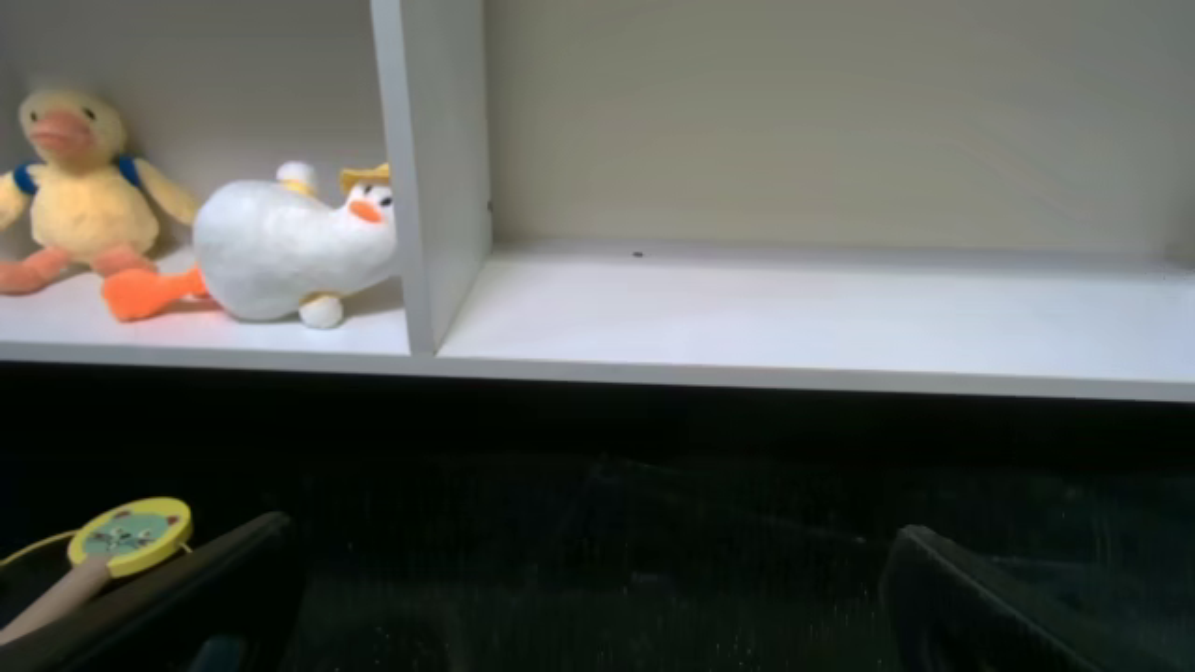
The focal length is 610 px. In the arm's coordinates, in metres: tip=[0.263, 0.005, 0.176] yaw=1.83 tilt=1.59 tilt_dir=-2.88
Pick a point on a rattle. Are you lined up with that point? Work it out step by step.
Rattle: at (114, 542)
Where the gripper would land if lowered straight down: below the image
Gap right in the image ≈ -0.229 m
Gap up in the image ≈ 0.134 m
Image right, in the arm's axes = (cos(yaw), sin(yaw)) = (cos(1.83), sin(1.83)) = (-0.256, 0.967)
Image up, in the arm's axes = (-sin(yaw), cos(yaw)) = (-0.967, -0.256)
Move = gap right × image right + gap up × image up = -0.229 × (-0.256, 0.967) + 0.134 × (-0.967, -0.256) = (-0.071, -0.256) m
Target = tip + move = (0.263, 0.005) + (-0.071, -0.256) = (0.192, -0.251) m
Length of the move = √((-0.071)² + (-0.256)²) = 0.266 m
Lined up (within 0.02 m)? 0.266 ≥ 0.02, so no
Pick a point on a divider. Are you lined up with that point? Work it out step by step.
Divider: at (439, 168)
Where the gripper would land if lowered straight down: below the image
Gap right in the image ≈ -0.083 m
Gap up in the image ≈ 0.242 m
Image right, in the arm's axes = (cos(yaw), sin(yaw)) = (cos(1.83), sin(1.83)) = (-0.256, 0.967)
Image up, in the arm's axes = (-sin(yaw), cos(yaw)) = (-0.967, -0.256)
Move = gap right × image right + gap up × image up = -0.083 × (-0.256, 0.967) + 0.242 × (-0.967, -0.256) = (-0.213, -0.142) m
Target = tip + move = (0.263, 0.005) + (-0.213, -0.142) = (0.050, -0.137) m
Length of the move = √((-0.213)² + (-0.142)²) = 0.256 m
Lined up (within 0.02 m)? 0.256 ≥ 0.02, so no
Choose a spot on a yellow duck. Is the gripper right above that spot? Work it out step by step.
Yellow duck: at (79, 178)
Where the gripper would land if lowered straight down: below the image
Gap right in the image ≈ -0.321 m
Gap up in the image ≈ 0.298 m
Image right, in the arm's axes = (cos(yaw), sin(yaw)) = (cos(1.83), sin(1.83)) = (-0.256, 0.967)
Image up, in the arm's axes = (-sin(yaw), cos(yaw)) = (-0.967, -0.256)
Move = gap right × image right + gap up × image up = -0.321 × (-0.256, 0.967) + 0.298 × (-0.967, -0.256) = (-0.206, -0.387) m
Target = tip + move = (0.263, 0.005) + (-0.206, -0.387) = (0.057, -0.382) m
Length of the move = √((-0.206)² + (-0.387)²) = 0.438 m
Lined up (within 0.02 m)? 0.438 ≥ 0.02, so no
